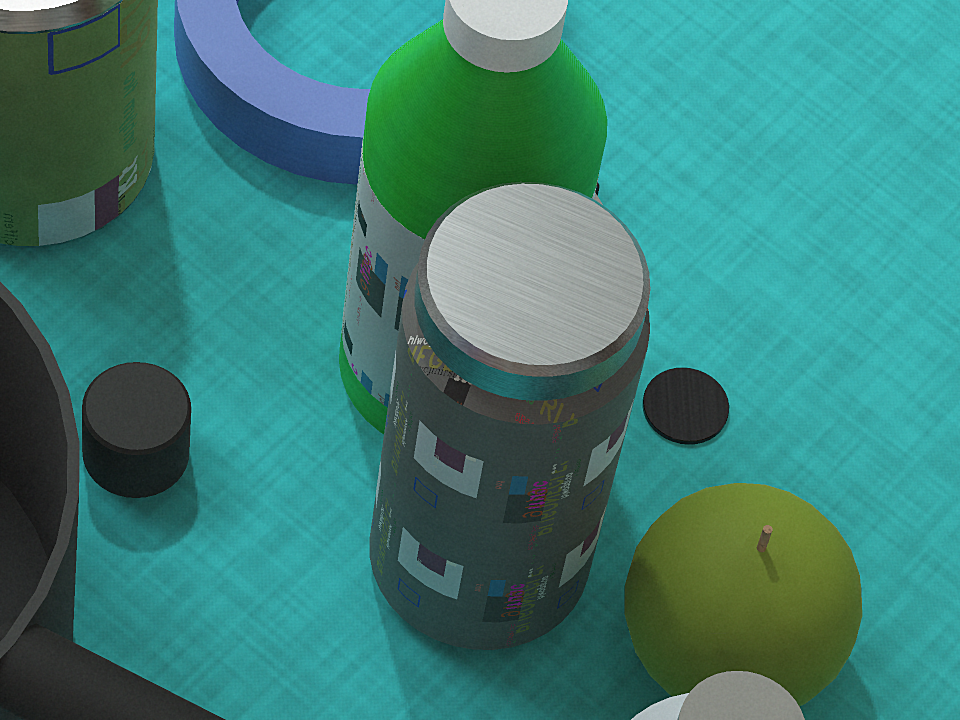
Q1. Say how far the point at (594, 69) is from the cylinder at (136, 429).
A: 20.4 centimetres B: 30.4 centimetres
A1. A

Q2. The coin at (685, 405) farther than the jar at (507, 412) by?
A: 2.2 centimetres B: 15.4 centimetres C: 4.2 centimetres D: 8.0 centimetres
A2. B

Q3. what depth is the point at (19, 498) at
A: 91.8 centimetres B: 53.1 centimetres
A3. A

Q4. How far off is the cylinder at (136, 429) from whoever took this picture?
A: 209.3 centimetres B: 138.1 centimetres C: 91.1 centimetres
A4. C

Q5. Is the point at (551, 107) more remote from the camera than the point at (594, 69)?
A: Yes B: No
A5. B

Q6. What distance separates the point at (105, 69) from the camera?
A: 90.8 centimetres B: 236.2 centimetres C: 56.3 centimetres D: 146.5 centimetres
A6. A

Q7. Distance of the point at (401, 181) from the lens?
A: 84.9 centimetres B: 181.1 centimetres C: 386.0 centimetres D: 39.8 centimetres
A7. A

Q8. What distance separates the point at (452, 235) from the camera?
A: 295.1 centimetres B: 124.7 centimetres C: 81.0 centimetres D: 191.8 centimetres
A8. C

